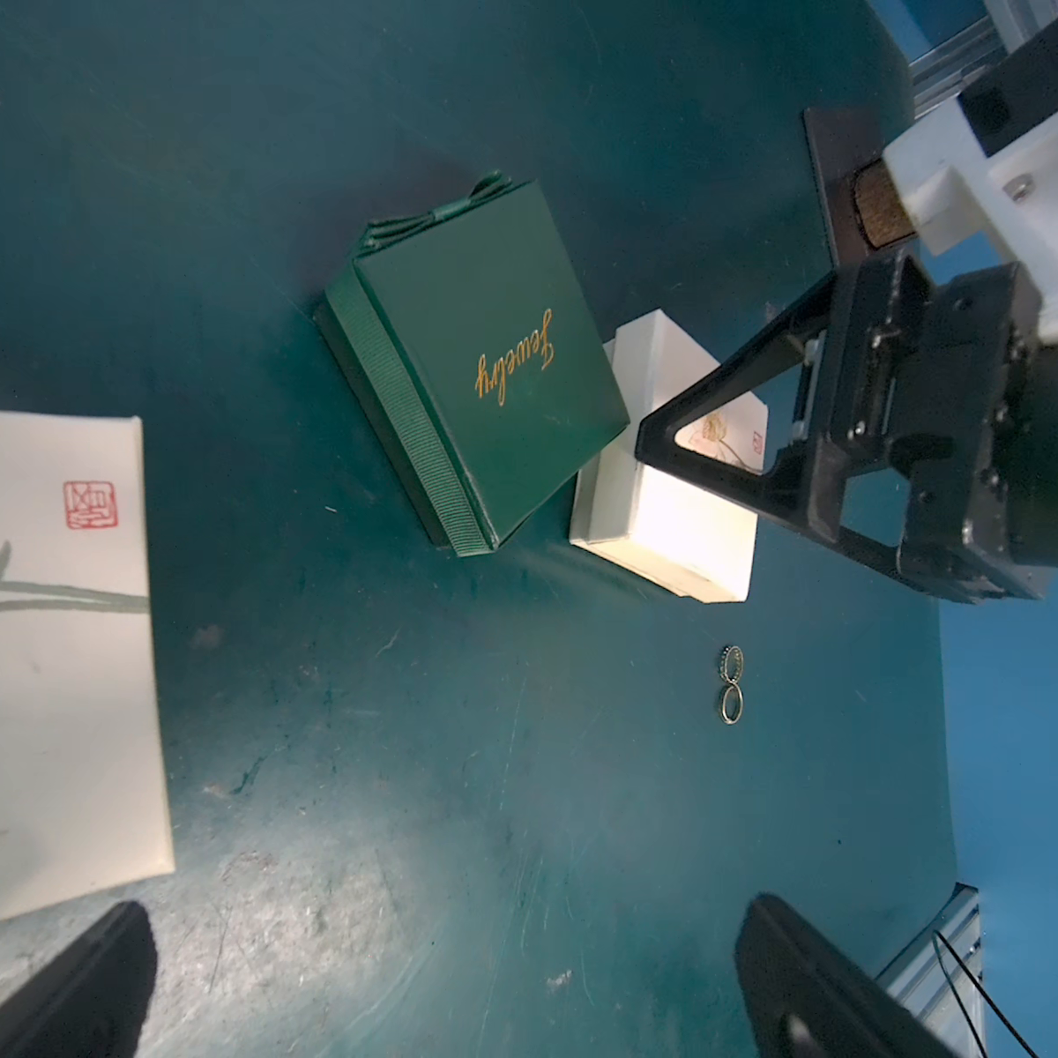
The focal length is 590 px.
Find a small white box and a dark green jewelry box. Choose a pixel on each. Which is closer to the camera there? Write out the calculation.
Small white box: at (647, 519), depth ≈ 22.0 cm
Dark green jewelry box: at (453, 317), depth ≈ 16.9 cm
Depths: 16.9 < 22.0
Closer: dark green jewelry box
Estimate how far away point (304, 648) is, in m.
0.18
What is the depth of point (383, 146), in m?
0.20
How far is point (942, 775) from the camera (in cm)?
51.2
